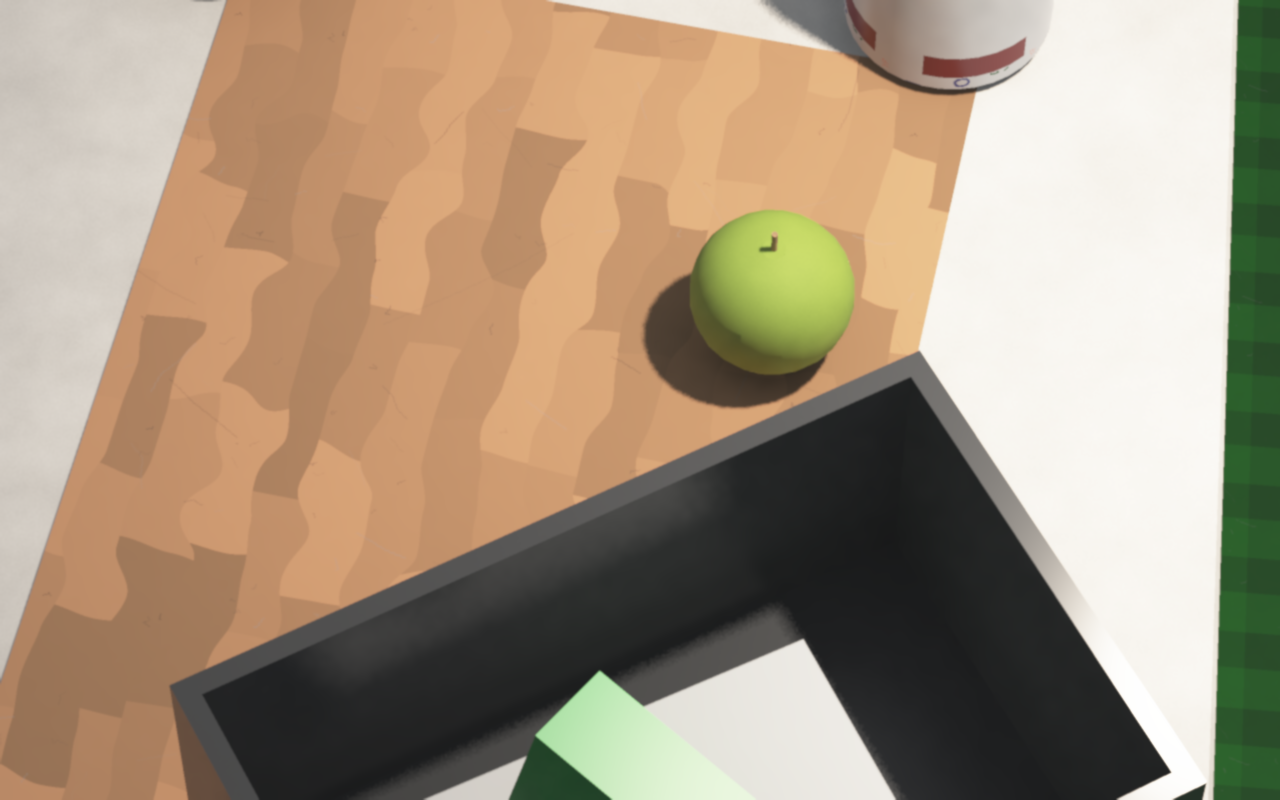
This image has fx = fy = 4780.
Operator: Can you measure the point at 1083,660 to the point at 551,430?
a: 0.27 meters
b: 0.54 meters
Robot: a
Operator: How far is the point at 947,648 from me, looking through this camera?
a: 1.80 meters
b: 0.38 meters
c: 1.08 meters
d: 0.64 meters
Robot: a
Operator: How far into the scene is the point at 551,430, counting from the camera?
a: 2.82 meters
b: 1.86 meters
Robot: b
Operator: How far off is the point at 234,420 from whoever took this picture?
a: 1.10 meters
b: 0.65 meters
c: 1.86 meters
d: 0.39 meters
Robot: c
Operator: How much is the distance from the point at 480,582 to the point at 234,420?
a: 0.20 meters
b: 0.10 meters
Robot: a
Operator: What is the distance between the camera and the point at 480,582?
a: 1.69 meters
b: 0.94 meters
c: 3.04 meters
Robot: a
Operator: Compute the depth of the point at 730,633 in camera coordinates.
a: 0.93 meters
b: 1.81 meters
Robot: b
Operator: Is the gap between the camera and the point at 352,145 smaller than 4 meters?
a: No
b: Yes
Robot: b
